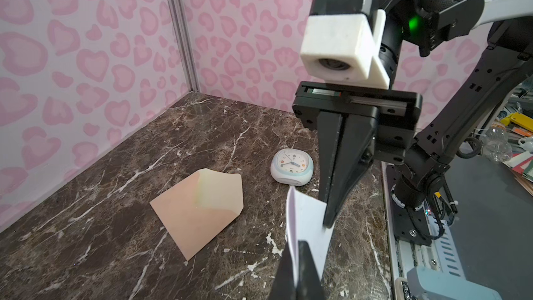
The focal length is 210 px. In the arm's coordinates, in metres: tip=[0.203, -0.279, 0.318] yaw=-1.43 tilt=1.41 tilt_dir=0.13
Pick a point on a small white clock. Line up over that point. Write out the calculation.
Small white clock: at (291, 169)
Where the gripper would land: (293, 254)
Error right in the picture: about 0.014 m
Error up in the picture: about 0.316 m
Picture right, in the arm's axes = (cos(yaw), sin(yaw)) = (cos(-1.43), sin(-1.43)) = (0.140, -0.990)
Picture up, in the arm's axes = (-sin(yaw), cos(yaw)) = (0.990, 0.140)
Move = error right * picture right + error up * picture up = 0.014 * (0.140, -0.990) + 0.316 * (0.990, 0.140) = (0.315, 0.030) m
Goal = tip + move = (0.203, -0.279) + (0.315, 0.030) = (0.518, -0.249) m
Length of the move = sqrt(0.315^2 + 0.030^2) = 0.316 m
Already lined up (within 0.02 m)? 0.316 >= 0.02, so no
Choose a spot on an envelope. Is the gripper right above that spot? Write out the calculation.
Envelope: at (200, 205)
Where the gripper would land: (293, 254)
Error right in the picture: about -0.176 m
Error up in the picture: about 0.233 m
Picture right, in the arm's axes = (cos(yaw), sin(yaw)) = (cos(-1.43), sin(-1.43)) = (0.140, -0.990)
Picture up, in the arm's axes = (-sin(yaw), cos(yaw)) = (0.990, 0.140)
Move = error right * picture right + error up * picture up = -0.176 * (0.140, -0.990) + 0.233 * (0.990, 0.140) = (0.206, 0.207) m
Goal = tip + move = (0.203, -0.279) + (0.206, 0.207) = (0.409, -0.072) m
Length of the move = sqrt(0.206^2 + 0.207^2) = 0.292 m
Lined up (within 0.02 m)? 0.292 >= 0.02, so no
